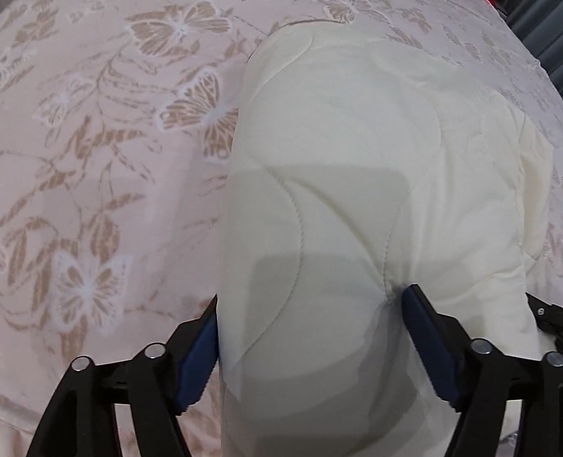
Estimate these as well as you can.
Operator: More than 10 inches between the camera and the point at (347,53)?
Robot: no
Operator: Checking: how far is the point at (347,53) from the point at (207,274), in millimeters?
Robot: approx. 170 millimeters
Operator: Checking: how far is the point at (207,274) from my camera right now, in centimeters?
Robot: approx. 18.3 centimeters
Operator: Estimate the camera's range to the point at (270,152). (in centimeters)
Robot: approx. 12.4 centimeters
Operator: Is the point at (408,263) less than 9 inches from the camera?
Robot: yes
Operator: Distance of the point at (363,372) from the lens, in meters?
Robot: approx. 0.104 meters
